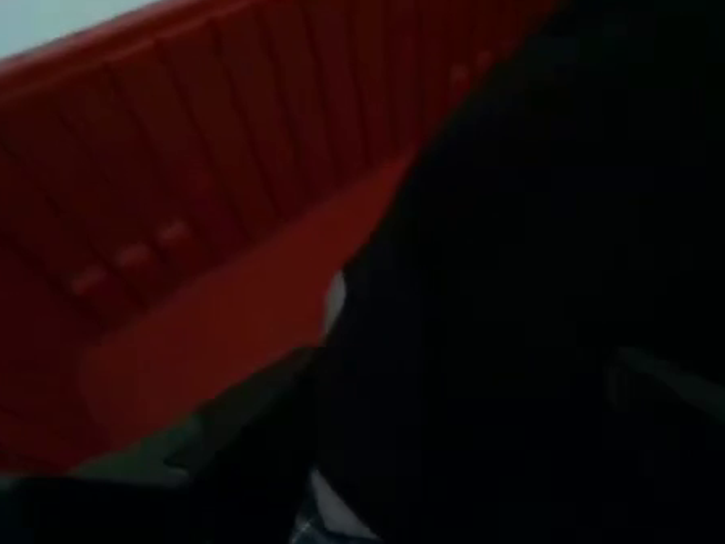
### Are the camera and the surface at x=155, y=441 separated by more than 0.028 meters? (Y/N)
Y.

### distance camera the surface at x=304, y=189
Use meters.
Approx. 0.461 meters.

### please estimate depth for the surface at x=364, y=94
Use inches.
Approx. 17.0 inches.

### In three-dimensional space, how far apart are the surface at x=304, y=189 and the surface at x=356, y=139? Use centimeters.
Approx. 6.2 centimeters.

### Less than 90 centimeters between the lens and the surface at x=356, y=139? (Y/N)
Y.

